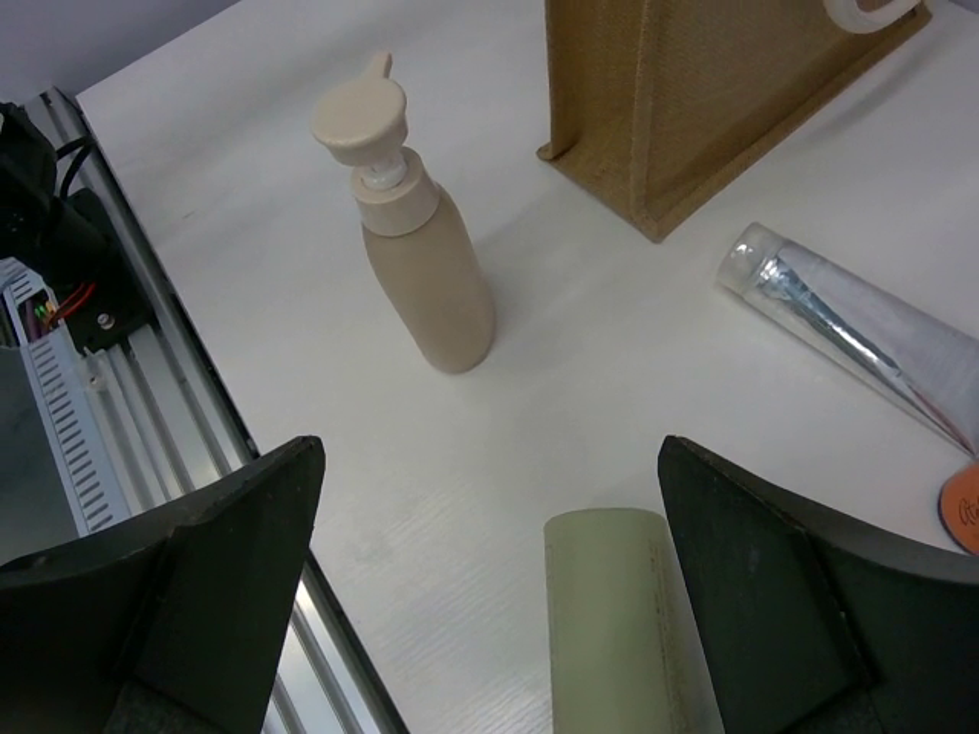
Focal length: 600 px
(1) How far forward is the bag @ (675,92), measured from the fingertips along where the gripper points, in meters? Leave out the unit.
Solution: 0.285
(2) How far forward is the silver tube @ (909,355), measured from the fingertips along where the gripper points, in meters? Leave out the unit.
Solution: 0.168
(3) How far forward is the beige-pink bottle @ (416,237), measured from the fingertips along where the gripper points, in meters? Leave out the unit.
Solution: 0.191
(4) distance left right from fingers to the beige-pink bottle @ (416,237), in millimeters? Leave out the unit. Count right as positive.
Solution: -41
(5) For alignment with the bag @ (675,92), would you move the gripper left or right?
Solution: right
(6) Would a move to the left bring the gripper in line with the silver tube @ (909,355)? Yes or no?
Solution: No.
